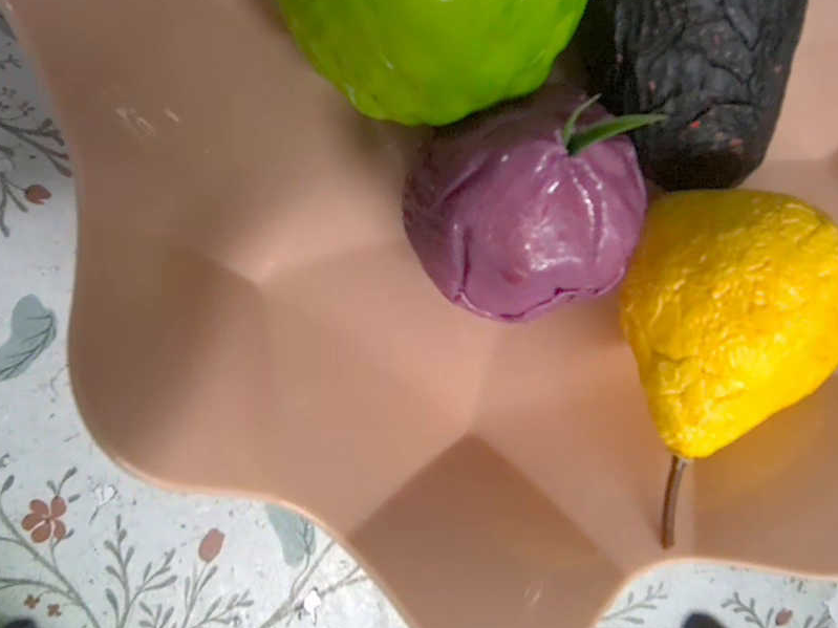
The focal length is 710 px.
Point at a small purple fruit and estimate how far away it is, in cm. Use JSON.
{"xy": [525, 194], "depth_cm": 15.5}
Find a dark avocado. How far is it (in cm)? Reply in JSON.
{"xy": [686, 37], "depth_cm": 16.2}
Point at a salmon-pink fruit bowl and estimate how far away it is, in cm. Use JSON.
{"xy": [281, 369], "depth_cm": 17.1}
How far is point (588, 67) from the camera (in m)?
0.179
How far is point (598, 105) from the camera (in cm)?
16.7
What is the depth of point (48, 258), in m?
0.195
